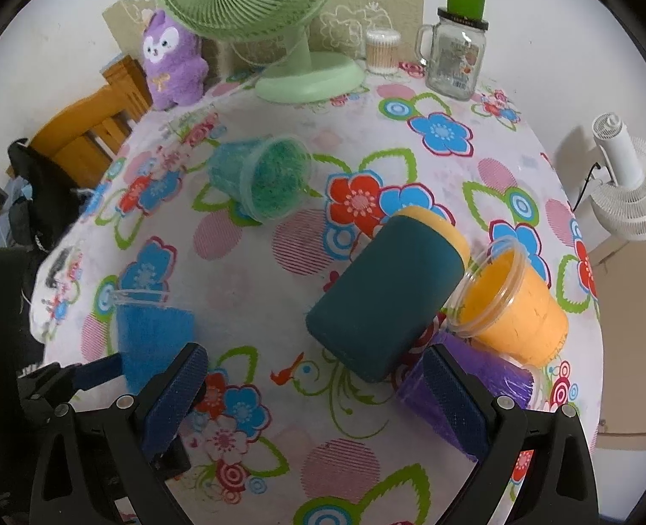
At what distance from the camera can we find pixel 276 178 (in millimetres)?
219

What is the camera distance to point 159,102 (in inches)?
13.94

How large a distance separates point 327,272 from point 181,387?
14.6 centimetres

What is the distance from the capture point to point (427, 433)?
0.149 m

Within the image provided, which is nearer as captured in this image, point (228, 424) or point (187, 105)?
point (228, 424)

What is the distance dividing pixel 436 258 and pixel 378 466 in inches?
5.92

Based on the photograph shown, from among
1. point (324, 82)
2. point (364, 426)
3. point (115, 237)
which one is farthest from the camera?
point (324, 82)

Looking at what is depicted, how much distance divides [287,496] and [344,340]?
5.40 inches

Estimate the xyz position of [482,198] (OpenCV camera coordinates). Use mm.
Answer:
(161, -65, 224)

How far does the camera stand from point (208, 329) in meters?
0.198

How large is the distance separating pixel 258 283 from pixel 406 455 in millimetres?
180

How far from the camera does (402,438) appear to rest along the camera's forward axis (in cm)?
15.0

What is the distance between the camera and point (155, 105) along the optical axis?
0.366m

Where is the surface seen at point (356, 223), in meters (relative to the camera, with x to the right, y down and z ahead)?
(0.029, -0.034, 0.225)

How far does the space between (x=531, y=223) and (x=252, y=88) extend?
0.440 meters

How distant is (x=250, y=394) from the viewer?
174 mm

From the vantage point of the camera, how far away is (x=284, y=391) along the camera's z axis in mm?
173

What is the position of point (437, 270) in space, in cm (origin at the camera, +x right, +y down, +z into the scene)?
(6.8, 0.5, 14.5)

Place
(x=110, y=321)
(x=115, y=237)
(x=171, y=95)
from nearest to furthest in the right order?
(x=110, y=321)
(x=115, y=237)
(x=171, y=95)

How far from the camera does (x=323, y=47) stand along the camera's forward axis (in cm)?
36.1

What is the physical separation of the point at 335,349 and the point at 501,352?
105mm

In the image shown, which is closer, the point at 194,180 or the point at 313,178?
the point at 313,178
